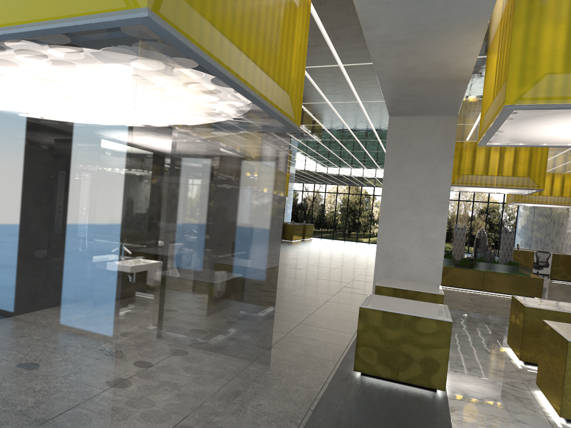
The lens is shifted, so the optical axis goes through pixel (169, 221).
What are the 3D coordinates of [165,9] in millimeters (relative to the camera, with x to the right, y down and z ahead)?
(-25, -1634, 3664)

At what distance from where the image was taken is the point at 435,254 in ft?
40.7

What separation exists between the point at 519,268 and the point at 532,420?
14.9m

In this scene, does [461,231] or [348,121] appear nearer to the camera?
[348,121]

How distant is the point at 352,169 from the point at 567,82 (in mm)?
28709

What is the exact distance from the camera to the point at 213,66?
4.45 metres

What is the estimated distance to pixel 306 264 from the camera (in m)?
24.0

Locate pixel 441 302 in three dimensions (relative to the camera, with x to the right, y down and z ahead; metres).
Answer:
(5.51, 1.66, 9.64)

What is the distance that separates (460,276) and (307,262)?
7276mm

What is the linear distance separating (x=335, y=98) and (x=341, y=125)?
13.9ft

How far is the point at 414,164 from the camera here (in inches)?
497

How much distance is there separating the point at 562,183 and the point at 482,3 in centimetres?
2655

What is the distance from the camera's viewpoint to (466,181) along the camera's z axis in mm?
18768

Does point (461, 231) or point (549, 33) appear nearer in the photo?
point (549, 33)

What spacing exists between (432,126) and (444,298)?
7164 mm

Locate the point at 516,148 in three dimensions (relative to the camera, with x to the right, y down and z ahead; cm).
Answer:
(1314, -276, 1802)

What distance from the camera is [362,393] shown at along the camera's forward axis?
694 cm

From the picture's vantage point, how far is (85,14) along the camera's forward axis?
369 centimetres

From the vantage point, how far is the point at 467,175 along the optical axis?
18.8 meters

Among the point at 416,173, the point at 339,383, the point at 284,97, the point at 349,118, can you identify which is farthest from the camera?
the point at 349,118

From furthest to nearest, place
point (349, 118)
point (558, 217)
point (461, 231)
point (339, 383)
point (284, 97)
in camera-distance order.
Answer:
point (558, 217) > point (461, 231) > point (349, 118) > point (339, 383) > point (284, 97)

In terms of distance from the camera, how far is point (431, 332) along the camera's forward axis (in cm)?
711

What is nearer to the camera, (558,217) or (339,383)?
(339,383)
